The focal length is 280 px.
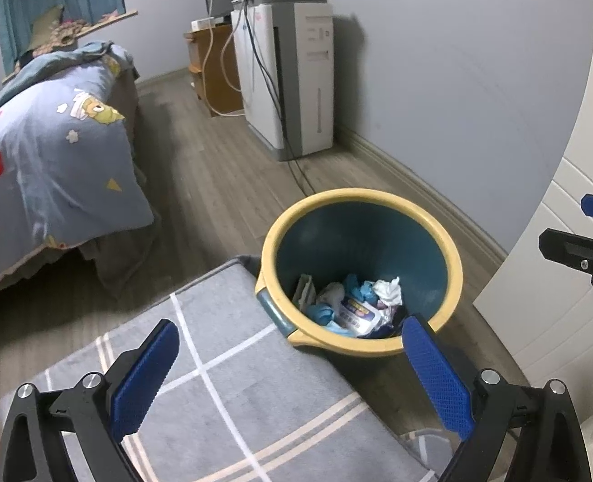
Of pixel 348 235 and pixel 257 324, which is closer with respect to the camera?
pixel 257 324

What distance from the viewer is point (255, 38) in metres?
0.712

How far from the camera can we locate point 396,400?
43.8 cm

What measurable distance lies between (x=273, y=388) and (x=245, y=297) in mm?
121

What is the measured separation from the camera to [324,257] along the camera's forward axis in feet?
1.604

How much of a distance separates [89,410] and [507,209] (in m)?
0.738

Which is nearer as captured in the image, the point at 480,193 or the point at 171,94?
the point at 480,193

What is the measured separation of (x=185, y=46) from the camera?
2217mm

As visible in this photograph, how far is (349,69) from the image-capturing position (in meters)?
0.826

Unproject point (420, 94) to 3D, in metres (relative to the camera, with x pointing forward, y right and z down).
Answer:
(0.621, 0.334, -0.393)

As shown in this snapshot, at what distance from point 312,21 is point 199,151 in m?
0.700

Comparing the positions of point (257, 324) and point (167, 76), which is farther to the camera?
point (167, 76)

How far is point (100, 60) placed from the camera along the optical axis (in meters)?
0.645

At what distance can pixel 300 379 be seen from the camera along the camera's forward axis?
27.0 centimetres

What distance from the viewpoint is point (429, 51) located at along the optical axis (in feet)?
1.704

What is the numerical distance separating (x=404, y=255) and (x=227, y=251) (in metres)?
0.449

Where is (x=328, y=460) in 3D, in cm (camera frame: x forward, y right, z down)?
(20.8, 3.2, 21.4)

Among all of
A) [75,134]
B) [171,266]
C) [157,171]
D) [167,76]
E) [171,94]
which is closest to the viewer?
[75,134]

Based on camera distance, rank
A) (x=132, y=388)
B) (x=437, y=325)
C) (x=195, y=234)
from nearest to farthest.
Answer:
(x=132, y=388) → (x=437, y=325) → (x=195, y=234)

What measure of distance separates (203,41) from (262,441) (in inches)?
59.34

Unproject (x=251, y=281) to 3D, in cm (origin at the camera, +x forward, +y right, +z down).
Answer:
(36.0, -5.9, 5.4)

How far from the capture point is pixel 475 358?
1.539ft

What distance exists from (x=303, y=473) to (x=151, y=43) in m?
3.232
